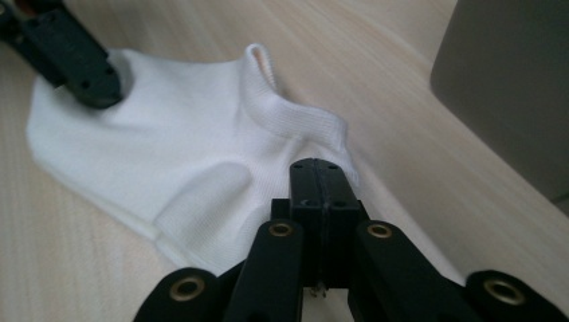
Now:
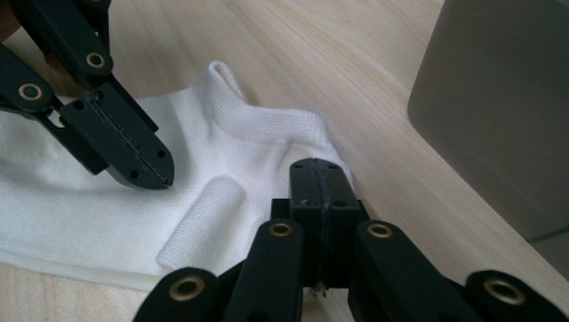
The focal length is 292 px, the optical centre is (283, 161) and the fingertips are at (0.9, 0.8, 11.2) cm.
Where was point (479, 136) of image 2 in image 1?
[503, 99]
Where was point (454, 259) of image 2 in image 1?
[478, 220]
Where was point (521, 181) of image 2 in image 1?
[547, 141]
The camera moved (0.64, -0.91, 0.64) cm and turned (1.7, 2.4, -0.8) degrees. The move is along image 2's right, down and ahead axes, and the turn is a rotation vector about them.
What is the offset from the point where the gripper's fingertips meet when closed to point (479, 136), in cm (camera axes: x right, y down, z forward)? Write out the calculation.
In image 1: (503, 99)
Lens distortion: small
Corrected for the turn = (503, 99) rotated by (-1.7, -2.4, 0.8) degrees = (484, 113)
Disparity in y = 113 - 136 = -23 px
Pixels from centre = 113 - 161 = -48 px
Depth = (focal length * move down - pixels from centre * move ahead) / disparity = (292 * (-0.91) - (-48) * 0.64) / (-23) = (-265.72 - (-30.72)) / (-23) = -235 / (-23) = 10.2 cm
Right of the camera = (x - centre x) * depth / focal length = (479 - 283) * 10.2 / 292 = 6.8 cm
Down from the camera = (y - centre y) * depth / focal length = (136 - 161) * 10.2 / 292 = -0.9 cm
From the fingertips = (right, down, depth) - fingertips = (6.8, -0.9, 10.2) - (0.9, 0.8, 11.2) = (5.9, -1.7, -1.0) cm
If I closed now, would that point be between the fingertips? no
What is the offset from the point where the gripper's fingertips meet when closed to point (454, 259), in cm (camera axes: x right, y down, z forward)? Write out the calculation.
In image 1: (478, 220)
Lens distortion: small
Corrected for the turn = (478, 220) rotated by (-1.7, -2.4, 0.8) degrees = (461, 230)
Disparity in y = 230 - 259 = -29 px
Pixels from centre = 230 - 161 = 69 px
Depth = (focal length * move down - pixels from centre * move ahead) / disparity = (292 * (-0.91) - 69 * 0.64) / (-29) = (-265.72 - 44.16) / (-29) = -309.88 / (-29) = 10.7 cm
Right of the camera = (x - centre x) * depth / focal length = (454 - 283) * 10.7 / 292 = 6.3 cm
Down from the camera = (y - centre y) * depth / focal length = (259 - 161) * 10.7 / 292 = 3.6 cm
From the fingertips = (right, down, depth) - fingertips = (6.3, 3.6, 10.7) - (0.9, 0.8, 11.2) = (5.4, 2.8, -0.5) cm
If I closed now, would that point be between the fingertips? no
